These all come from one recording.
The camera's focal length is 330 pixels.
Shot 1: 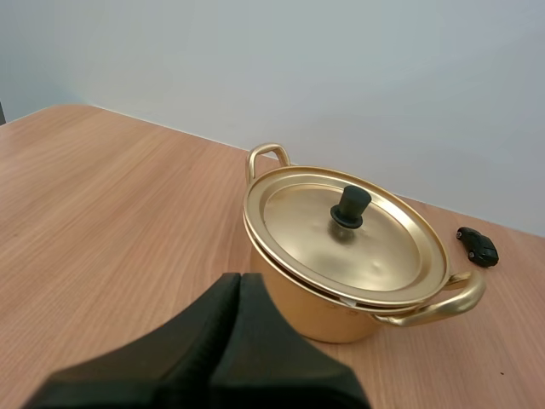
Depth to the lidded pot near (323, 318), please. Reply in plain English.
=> Around 0.221 meters.
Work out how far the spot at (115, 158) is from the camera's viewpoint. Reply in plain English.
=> 0.392 meters from the camera.
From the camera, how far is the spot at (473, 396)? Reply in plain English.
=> It's about 0.251 meters away.
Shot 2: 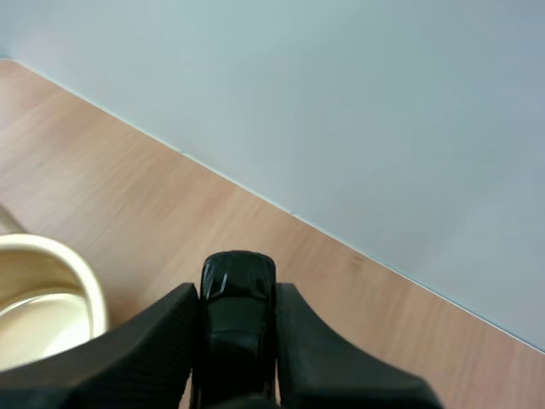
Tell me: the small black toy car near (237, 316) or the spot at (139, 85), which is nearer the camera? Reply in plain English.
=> The small black toy car near (237, 316) is in front.
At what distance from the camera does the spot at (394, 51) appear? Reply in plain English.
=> Approximately 0.135 meters.
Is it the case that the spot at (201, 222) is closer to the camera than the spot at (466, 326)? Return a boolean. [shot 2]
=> False
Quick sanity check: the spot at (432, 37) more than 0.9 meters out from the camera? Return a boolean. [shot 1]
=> False
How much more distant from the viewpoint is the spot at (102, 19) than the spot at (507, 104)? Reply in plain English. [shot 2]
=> 0.117 meters.
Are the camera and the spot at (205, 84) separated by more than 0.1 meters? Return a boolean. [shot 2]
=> True
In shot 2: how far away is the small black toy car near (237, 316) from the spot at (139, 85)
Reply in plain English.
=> About 0.257 meters, straight-line.
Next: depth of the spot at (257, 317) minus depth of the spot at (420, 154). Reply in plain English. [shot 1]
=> Depth difference is -0.375 meters.
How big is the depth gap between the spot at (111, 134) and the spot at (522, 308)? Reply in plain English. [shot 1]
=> About 0.079 meters further away.
